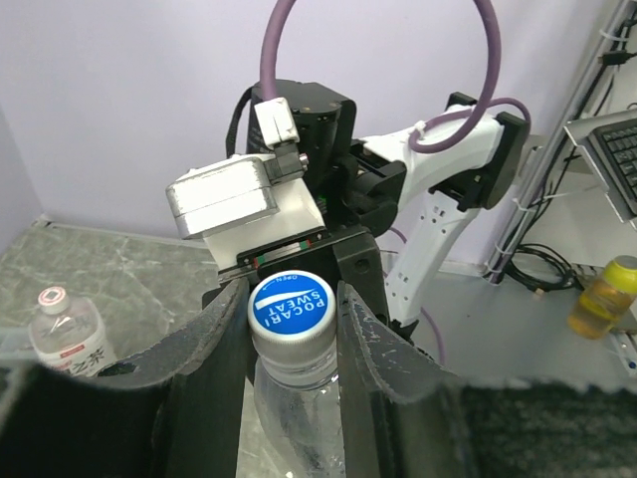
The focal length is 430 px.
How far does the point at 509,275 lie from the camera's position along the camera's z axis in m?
0.941

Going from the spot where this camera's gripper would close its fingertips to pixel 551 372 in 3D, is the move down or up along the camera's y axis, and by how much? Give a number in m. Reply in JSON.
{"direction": "down", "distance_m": 0.220}

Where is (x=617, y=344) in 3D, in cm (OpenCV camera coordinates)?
(57.8, 20.3, 82.7)

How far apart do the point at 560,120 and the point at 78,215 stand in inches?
38.64

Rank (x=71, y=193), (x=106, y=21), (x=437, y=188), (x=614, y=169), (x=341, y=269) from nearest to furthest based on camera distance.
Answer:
(x=341, y=269)
(x=437, y=188)
(x=614, y=169)
(x=106, y=21)
(x=71, y=193)

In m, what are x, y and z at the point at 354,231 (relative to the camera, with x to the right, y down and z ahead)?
(0.018, -0.004, 0.219)

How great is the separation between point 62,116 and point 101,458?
93.9 centimetres

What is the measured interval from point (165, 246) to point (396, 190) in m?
0.673

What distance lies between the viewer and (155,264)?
2.845 feet

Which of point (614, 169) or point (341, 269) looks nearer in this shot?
point (341, 269)

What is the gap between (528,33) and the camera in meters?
0.663

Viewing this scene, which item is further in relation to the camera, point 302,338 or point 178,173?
point 178,173

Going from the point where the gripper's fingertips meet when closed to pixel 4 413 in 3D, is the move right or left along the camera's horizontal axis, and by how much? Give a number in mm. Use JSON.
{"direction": "left", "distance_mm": 16}

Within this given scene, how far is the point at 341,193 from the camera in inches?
12.62

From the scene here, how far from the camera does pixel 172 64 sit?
727 mm

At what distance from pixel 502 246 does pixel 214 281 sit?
1.920ft

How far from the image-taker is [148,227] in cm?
96.1

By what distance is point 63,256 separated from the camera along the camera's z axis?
33.79 inches

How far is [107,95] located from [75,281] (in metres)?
0.353

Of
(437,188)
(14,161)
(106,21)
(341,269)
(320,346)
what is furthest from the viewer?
(14,161)

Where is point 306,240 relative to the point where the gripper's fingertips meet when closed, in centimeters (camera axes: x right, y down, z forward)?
(0.1, -1.8, 7.3)

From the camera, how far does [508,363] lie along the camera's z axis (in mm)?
765

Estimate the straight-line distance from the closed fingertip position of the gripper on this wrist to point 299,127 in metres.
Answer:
0.132

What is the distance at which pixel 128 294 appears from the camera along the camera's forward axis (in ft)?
2.630

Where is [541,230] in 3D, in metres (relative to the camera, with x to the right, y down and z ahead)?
(0.541, -0.020, 1.040)

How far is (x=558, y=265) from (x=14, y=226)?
3.880ft
